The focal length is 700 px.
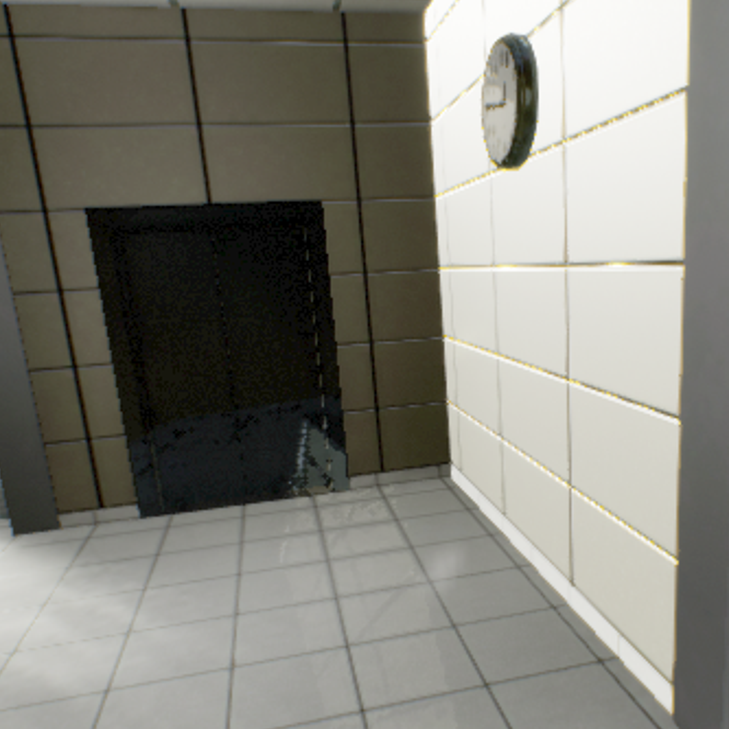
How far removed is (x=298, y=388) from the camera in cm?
536

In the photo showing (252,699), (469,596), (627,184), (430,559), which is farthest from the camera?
(430,559)

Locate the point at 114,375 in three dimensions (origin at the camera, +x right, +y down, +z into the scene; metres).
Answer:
(-1.66, 0.11, 5.07)

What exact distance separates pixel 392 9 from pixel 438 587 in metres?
3.77

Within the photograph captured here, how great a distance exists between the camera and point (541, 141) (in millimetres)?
3181

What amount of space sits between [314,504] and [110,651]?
2.01 m

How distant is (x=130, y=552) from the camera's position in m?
4.53

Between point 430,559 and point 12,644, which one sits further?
point 430,559

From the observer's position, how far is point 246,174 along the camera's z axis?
5025 millimetres

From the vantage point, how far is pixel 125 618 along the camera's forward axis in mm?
3616

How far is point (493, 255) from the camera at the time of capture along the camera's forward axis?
3988 mm

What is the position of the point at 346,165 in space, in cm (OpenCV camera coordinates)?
(-8, -135, 510)

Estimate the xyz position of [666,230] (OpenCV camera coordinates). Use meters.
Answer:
(0.98, -0.43, 2.21)

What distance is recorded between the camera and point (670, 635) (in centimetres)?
232

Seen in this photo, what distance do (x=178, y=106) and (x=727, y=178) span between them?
154 inches

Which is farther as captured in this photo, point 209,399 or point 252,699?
point 209,399

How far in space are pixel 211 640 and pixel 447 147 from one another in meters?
3.34

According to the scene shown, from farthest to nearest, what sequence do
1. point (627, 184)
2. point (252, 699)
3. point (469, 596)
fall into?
point (469, 596) → point (252, 699) → point (627, 184)

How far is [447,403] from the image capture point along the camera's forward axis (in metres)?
5.40

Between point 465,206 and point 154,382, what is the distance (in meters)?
2.50

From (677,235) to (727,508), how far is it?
2.84 feet

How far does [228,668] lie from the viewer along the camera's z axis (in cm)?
302
